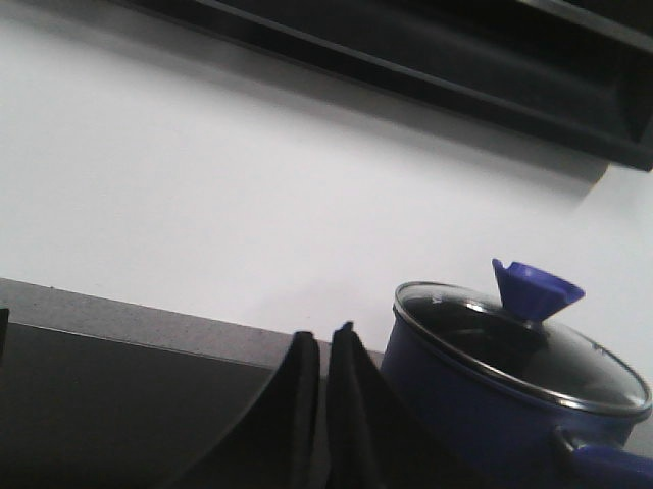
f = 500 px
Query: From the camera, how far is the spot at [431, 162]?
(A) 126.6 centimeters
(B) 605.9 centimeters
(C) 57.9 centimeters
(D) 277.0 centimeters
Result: (C) 57.9 centimeters
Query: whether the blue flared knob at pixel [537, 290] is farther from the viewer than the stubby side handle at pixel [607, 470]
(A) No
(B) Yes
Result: (B) Yes
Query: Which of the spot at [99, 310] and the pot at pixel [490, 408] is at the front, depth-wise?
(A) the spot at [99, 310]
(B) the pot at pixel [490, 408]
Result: (B) the pot at pixel [490, 408]
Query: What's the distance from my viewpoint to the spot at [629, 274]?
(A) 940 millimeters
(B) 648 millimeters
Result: (B) 648 millimeters
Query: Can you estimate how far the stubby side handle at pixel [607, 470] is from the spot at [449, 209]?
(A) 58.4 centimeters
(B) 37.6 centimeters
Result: (B) 37.6 centimeters
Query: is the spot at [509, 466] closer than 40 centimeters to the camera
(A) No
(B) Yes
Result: (B) Yes
